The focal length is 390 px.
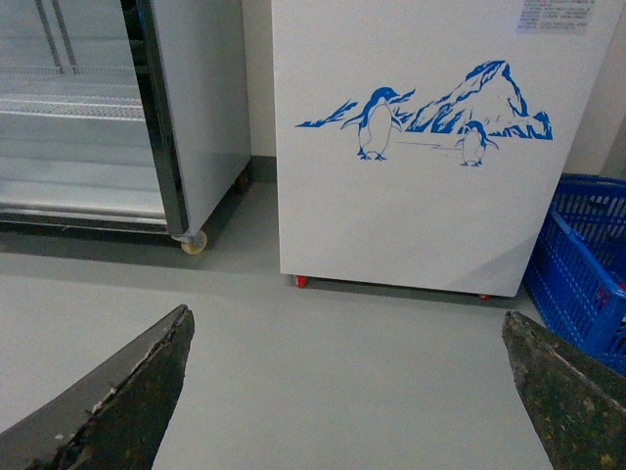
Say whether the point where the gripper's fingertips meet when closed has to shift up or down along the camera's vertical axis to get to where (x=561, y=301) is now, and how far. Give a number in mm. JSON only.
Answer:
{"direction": "down", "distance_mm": 101}

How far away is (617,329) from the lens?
2.145 ft

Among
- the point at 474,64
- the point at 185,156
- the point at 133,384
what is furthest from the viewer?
the point at 185,156

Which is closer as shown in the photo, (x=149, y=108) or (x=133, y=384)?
(x=133, y=384)

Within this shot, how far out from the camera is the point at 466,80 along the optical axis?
2.064 feet

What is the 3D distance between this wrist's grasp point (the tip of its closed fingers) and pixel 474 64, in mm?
646

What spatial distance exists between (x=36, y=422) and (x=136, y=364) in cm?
1.7

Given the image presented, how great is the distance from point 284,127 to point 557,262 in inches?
24.59

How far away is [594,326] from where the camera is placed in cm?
67.1

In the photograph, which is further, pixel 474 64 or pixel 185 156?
pixel 185 156

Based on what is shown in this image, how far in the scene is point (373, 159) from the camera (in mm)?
725

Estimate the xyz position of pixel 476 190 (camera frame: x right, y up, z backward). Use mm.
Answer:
(307, 94, -726)

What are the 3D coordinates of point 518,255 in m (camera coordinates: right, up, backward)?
(0.420, -0.029, -0.789)

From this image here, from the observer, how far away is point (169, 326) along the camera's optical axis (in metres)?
0.09

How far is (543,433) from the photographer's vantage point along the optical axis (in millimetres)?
85

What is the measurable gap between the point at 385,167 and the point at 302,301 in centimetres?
36.1

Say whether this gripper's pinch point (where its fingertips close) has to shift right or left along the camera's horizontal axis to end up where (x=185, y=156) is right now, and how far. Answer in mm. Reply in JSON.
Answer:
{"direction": "left", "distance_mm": 276}

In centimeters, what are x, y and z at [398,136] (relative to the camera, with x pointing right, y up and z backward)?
(15.3, 18.5, -69.4)

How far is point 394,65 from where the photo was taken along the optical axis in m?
0.63

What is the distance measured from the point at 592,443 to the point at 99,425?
0.09 metres

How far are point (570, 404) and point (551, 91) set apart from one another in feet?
2.27

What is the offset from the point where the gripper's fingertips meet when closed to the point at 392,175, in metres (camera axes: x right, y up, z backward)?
(0.142, 0.143, -0.634)

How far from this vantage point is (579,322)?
72.8 cm

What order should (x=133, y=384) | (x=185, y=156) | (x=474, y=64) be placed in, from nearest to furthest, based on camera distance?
(x=133, y=384)
(x=474, y=64)
(x=185, y=156)

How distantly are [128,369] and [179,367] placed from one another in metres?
0.02

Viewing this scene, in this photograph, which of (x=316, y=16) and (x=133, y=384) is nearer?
(x=133, y=384)

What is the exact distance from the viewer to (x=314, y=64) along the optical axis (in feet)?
2.14
